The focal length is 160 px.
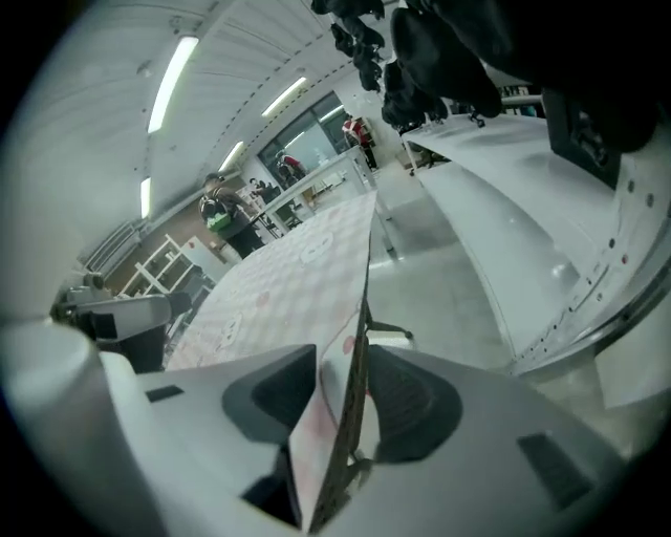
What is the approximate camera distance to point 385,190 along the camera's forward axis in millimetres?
2138

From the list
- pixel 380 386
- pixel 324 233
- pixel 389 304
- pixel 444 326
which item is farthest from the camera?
pixel 389 304

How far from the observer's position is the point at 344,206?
0.322m

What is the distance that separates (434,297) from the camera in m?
0.719

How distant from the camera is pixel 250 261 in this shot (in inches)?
18.48

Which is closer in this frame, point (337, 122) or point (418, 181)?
point (418, 181)

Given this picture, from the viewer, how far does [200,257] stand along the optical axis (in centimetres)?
313.5

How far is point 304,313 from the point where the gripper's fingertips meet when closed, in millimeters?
66

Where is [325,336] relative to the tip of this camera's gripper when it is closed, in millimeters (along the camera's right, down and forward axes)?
(-8, 9, 31)

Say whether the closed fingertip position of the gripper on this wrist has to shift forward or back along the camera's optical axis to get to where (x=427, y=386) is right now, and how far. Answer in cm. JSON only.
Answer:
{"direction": "back", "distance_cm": 5.0}

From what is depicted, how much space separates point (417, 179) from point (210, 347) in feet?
8.020

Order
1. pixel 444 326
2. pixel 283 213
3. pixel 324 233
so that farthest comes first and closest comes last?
pixel 283 213 > pixel 444 326 > pixel 324 233

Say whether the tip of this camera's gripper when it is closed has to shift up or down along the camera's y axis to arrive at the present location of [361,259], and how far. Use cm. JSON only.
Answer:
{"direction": "up", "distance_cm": 6.3}

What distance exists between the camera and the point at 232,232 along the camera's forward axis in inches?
69.23

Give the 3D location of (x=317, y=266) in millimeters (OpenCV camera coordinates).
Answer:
(-34, -3, 213)

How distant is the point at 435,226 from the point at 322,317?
1230 millimetres

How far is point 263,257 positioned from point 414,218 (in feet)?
4.221

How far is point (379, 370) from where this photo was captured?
0.311ft

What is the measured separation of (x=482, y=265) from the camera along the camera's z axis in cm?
48.0

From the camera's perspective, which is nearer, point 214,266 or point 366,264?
point 366,264

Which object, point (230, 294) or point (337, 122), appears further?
point (337, 122)

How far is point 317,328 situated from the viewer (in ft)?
0.473

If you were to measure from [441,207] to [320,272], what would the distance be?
1.079 meters

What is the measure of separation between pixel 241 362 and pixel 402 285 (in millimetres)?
913

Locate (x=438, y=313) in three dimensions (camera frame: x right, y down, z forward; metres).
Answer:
(0.449, 0.206, 0.654)

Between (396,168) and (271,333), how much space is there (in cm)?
336.3

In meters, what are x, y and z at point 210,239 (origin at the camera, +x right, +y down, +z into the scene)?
(-3.810, -0.845, 3.740)
